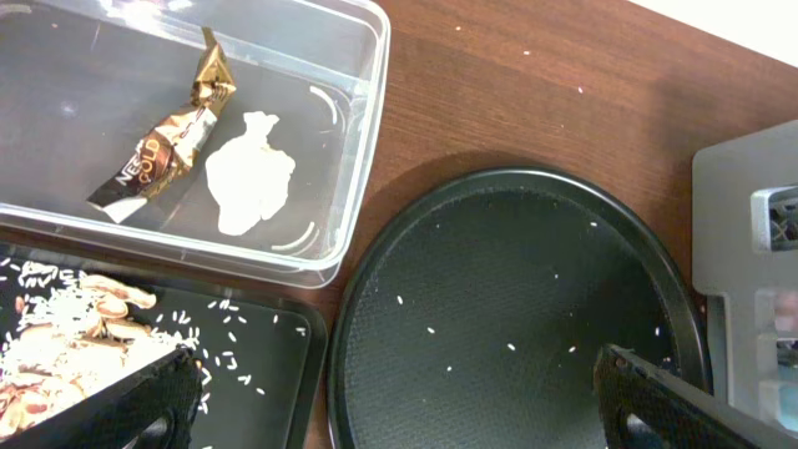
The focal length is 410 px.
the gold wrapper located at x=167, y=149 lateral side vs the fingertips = Left.
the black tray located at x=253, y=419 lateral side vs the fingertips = Left.
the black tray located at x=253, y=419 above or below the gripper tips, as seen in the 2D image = Below.
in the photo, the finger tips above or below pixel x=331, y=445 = Above.
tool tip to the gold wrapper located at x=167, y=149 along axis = 21.6 centimeters.
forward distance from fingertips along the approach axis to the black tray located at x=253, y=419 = 13.4 centimeters.
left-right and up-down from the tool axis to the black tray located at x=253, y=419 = 10.8 centimeters to the left, 18.9 centimeters down.
